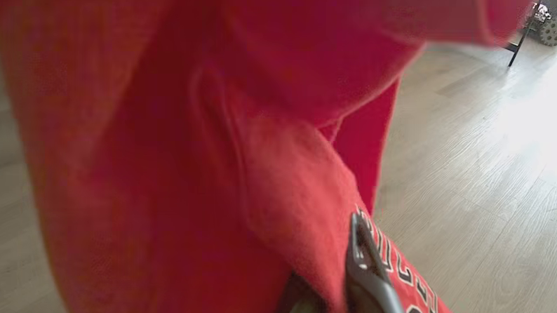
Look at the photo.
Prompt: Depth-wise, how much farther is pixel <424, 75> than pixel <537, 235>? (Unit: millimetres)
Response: 875 millimetres

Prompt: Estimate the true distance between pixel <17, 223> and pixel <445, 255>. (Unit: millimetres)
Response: 935 millimetres

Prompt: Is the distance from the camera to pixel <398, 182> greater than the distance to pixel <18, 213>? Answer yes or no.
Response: yes

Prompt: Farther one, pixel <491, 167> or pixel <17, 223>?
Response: pixel <491, 167>

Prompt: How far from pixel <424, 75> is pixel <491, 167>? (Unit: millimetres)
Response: 772 millimetres

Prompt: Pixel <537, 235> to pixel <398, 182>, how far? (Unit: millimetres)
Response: 390 millimetres

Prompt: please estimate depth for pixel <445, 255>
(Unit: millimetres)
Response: 761 millimetres

